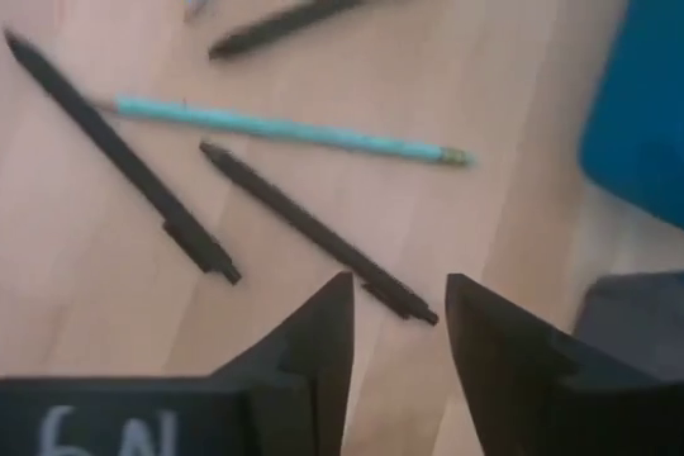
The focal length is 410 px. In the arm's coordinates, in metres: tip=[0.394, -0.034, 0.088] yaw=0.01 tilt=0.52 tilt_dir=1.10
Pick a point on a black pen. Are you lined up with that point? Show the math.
Black pen: at (316, 234)
Where the gripper would land: (325, 281)
Error right in the image ≈ -0.006 m
Error up in the image ≈ 0.022 m
Image right, in the arm's axes = (cos(yaw), sin(yaw)) = (cos(0.01), sin(0.01)) = (1.000, 0.010)
Image up, in the arm's axes = (-sin(yaw), cos(yaw)) = (-0.010, 1.000)
Move = error right × image right + error up × image up = -0.006 × (1.000, 0.010) + 0.022 × (-0.010, 1.000) = (-0.006, 0.022) m
New position = tip + move = (0.394, -0.034) + (-0.006, 0.022) = (0.388, -0.012) m
Distance to move = √((-0.006)² + 0.022²) = 0.023 m
Lined up (within 0.02 m)? 0.023 ≥ 0.02, so no
